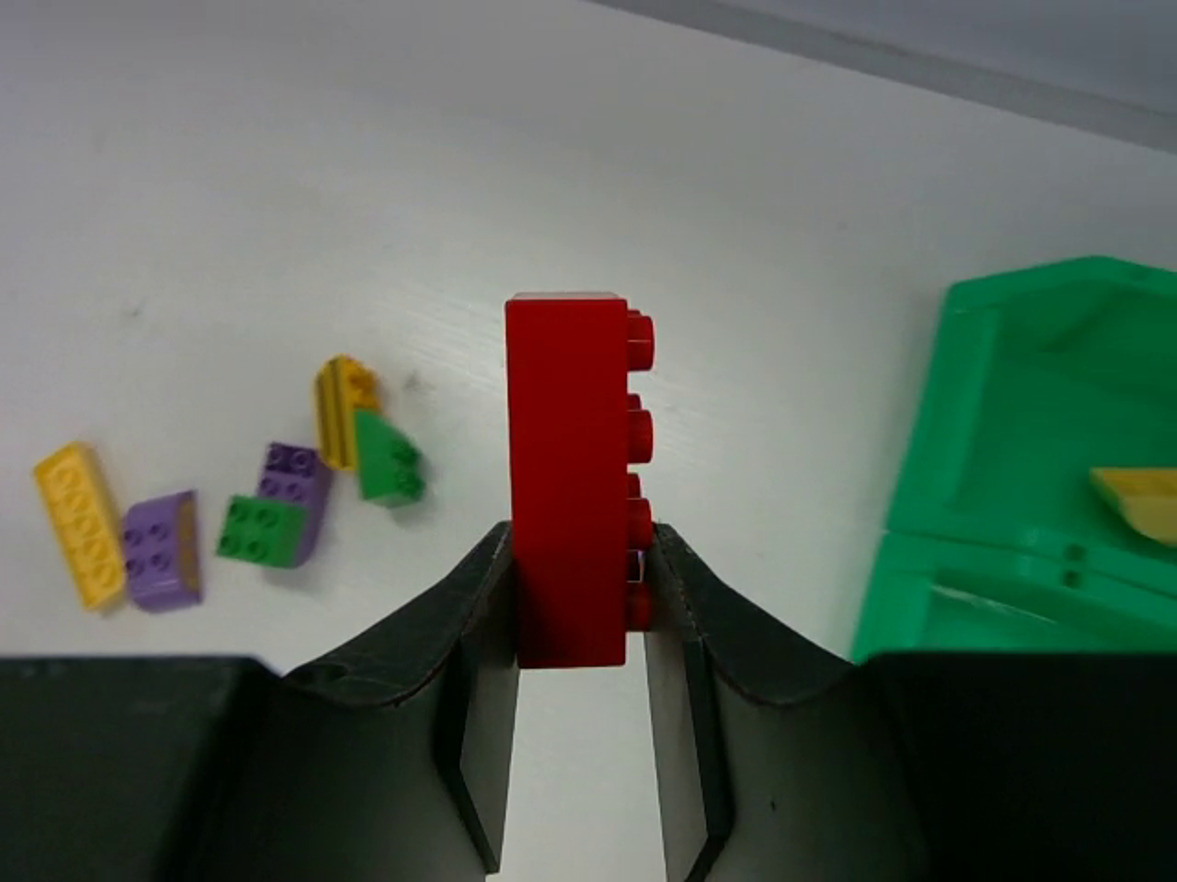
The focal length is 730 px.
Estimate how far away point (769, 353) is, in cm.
36.6
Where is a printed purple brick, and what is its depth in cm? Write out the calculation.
Pixel: (160, 552)
Edge pixels: (156, 499), (164, 610)
Size in pixels = sqrt((164 - 156)^2 + (610 - 499)^2) = 111 px
Physical size: about 6.0 cm
Distance from the camera = focal length * physical size / size in pixels = 730 * 6.0 / 111 = 39.5 cm
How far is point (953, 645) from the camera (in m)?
0.32
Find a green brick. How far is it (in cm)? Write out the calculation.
Pixel: (263, 528)
Edge pixels: (224, 523), (298, 539)
Size in pixels = sqrt((298 - 224)^2 + (539 - 523)^2) = 76 px
Physical size: about 3.7 cm
Distance from the camera = focal length * physical size / size in pixels = 730 * 3.7 / 76 = 35.5 cm
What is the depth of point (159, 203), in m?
0.45
